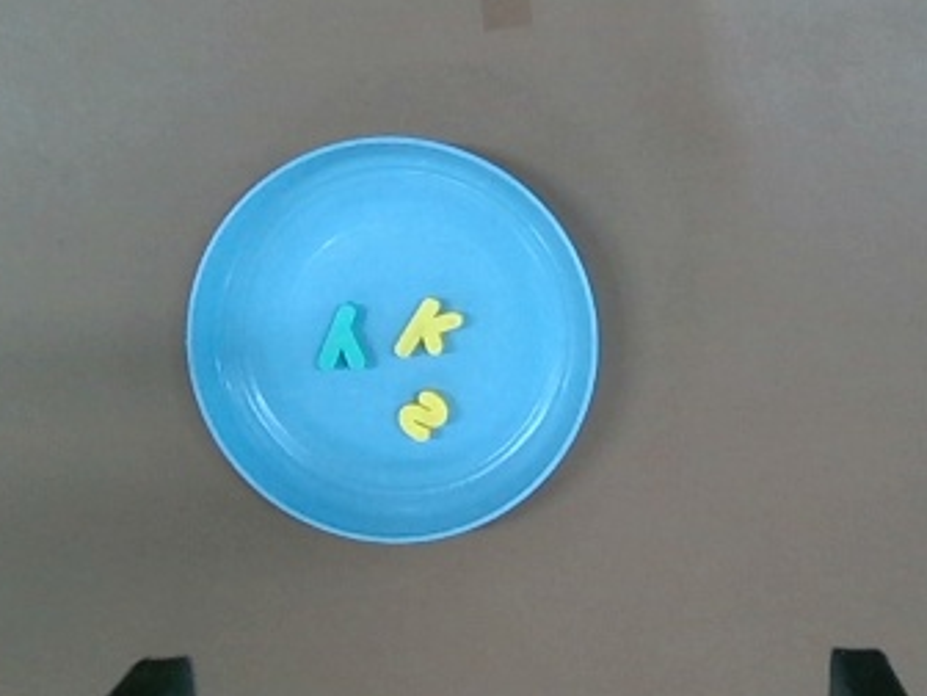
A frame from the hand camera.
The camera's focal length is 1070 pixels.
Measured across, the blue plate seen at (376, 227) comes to 0.196 m.
